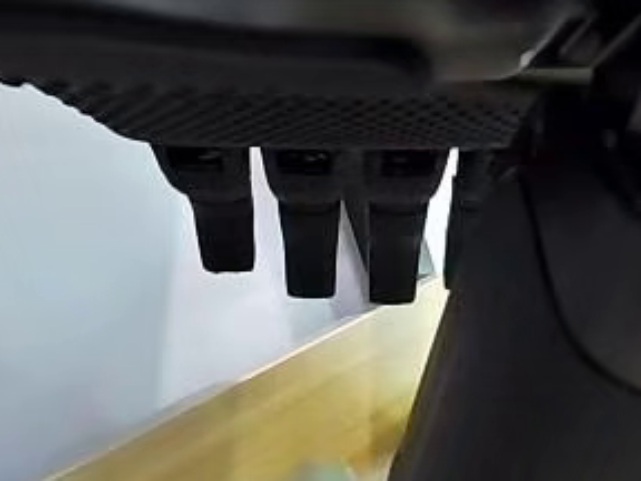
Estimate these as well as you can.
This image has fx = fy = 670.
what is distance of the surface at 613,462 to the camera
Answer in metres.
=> About 0.053 metres from the camera.
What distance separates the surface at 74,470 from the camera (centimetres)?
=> Around 16.0 centimetres.
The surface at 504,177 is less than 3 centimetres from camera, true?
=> No.
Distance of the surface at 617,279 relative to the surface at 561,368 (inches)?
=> Looks like 0.4 inches.
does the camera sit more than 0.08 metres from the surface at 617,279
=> No.
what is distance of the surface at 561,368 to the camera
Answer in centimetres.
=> Somewhere near 5.4 centimetres.
